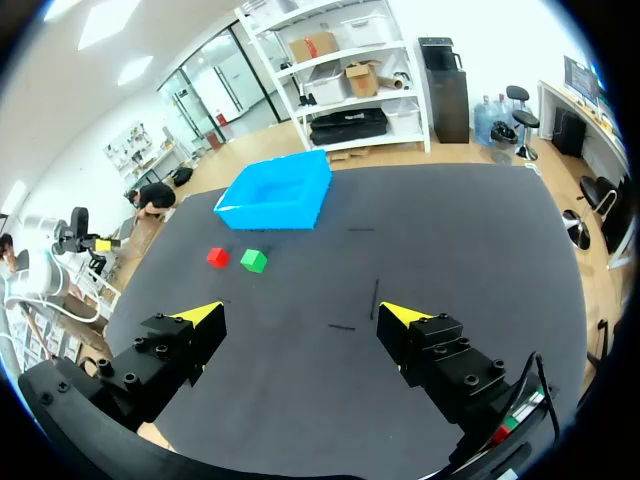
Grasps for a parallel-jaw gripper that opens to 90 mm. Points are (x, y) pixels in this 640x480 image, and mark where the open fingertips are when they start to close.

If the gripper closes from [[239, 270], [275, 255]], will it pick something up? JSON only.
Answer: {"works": true}

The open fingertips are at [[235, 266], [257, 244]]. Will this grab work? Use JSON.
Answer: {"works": false, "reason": "misses"}

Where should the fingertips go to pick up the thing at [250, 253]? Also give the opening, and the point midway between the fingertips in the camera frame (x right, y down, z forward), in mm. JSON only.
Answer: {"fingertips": [[245, 276], [268, 251]], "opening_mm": 63, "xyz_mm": [-94, 56, 375]}

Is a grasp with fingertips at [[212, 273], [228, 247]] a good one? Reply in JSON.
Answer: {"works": true}

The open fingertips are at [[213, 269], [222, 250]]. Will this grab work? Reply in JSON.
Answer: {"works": true}

